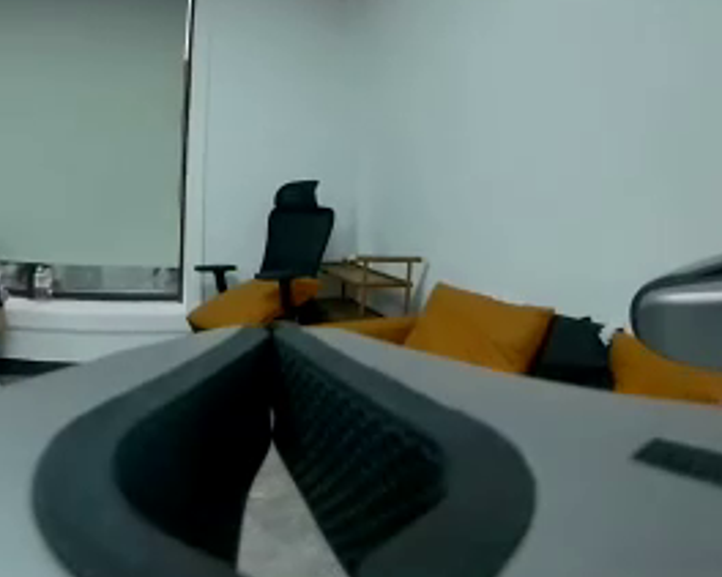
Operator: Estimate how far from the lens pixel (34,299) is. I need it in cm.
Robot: about 201.6 cm
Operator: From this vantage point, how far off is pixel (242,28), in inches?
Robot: about 79.2 in
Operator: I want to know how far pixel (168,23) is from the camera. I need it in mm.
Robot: about 1954 mm
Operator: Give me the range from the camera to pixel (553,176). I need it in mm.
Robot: about 1343 mm
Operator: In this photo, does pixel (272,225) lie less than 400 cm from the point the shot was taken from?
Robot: yes
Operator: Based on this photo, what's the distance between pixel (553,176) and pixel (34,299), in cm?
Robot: about 263.4 cm
